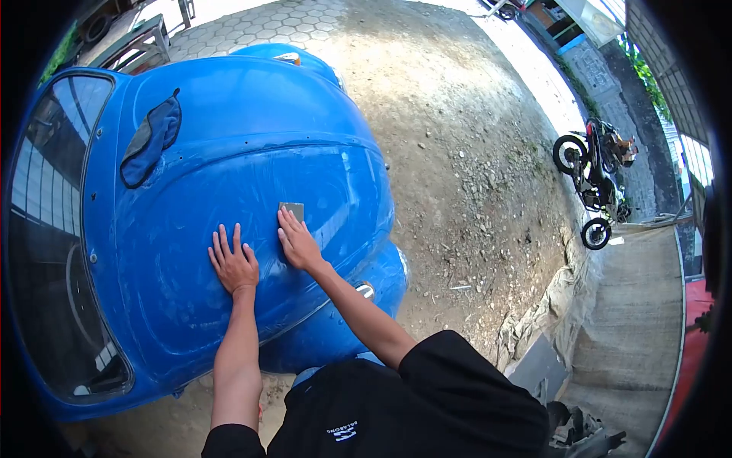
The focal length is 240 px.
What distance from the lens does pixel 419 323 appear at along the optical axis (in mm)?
1574

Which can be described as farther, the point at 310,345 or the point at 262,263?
the point at 310,345

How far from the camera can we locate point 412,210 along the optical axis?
1.664 metres

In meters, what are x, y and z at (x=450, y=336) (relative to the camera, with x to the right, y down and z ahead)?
(0.132, 0.150, 0.318)

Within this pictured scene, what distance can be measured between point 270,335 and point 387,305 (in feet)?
1.494

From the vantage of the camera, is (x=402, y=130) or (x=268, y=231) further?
(x=402, y=130)

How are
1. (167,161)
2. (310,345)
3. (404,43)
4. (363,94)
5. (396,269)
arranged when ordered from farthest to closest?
(404,43) → (363,94) → (396,269) → (310,345) → (167,161)

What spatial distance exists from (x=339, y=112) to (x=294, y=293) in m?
0.704

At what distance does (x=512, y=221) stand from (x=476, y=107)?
123.9 cm

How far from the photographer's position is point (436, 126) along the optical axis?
1788mm

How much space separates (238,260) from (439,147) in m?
1.782

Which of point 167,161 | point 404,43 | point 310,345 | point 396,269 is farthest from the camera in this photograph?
point 404,43

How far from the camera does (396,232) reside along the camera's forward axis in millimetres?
1611

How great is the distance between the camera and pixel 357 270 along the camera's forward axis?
74.0 cm

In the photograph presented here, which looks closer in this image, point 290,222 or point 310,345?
point 290,222

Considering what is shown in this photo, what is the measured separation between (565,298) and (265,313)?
3.081 meters

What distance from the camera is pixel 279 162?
0.566m

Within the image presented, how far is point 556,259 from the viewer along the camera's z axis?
212.1 cm

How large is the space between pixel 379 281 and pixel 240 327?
555 millimetres

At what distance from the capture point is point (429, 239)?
1.683 meters

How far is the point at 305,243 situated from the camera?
20.34 inches

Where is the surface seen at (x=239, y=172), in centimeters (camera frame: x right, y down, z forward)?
(-30.8, -16.3, 50.7)

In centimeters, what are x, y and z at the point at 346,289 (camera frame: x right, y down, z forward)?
(-3.5, 10.1, 45.9)
